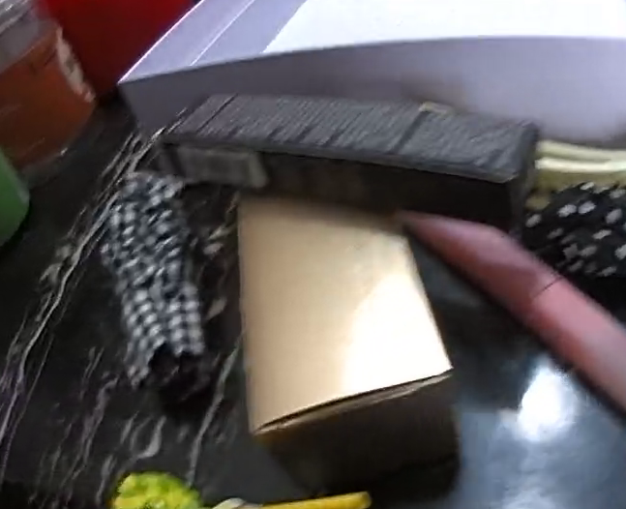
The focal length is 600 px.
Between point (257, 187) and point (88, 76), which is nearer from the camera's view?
point (257, 187)

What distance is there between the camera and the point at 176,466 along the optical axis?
168mm

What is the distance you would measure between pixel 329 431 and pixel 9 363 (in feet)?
0.548

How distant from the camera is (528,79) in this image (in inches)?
7.27

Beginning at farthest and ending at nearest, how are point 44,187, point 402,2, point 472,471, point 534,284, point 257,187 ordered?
point 402,2
point 44,187
point 257,187
point 534,284
point 472,471

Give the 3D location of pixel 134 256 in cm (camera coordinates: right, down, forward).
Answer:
(-6.3, 0.0, 20.6)

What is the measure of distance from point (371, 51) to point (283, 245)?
80 millimetres

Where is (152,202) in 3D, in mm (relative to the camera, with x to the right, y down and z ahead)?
(-60, -20, 219)

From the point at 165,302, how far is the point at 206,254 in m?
0.045

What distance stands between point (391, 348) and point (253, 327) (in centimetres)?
3.6

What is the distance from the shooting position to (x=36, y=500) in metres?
0.174

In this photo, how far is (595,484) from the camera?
12.8cm

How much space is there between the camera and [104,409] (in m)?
0.193

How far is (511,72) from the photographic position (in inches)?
7.29

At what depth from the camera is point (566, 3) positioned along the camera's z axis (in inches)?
12.13

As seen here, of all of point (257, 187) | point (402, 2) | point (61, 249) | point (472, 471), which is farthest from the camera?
point (402, 2)

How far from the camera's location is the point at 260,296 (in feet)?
0.501

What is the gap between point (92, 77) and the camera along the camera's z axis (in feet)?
1.193

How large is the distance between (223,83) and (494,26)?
0.536ft

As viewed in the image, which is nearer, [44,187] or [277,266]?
[277,266]

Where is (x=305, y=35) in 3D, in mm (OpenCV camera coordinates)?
(-7, -136, 352)

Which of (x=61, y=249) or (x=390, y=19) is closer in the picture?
(x=61, y=249)
